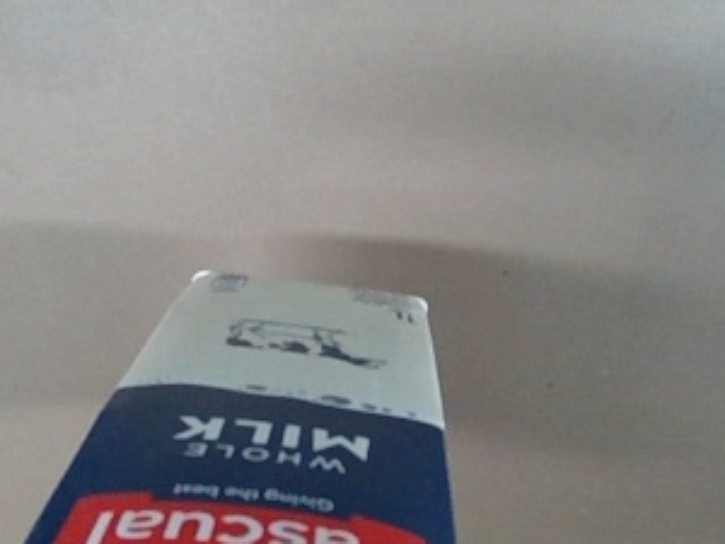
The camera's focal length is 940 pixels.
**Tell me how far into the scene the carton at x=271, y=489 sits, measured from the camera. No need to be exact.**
around 14 cm

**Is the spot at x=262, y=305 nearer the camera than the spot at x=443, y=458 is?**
no

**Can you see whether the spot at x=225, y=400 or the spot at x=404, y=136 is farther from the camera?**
the spot at x=404, y=136

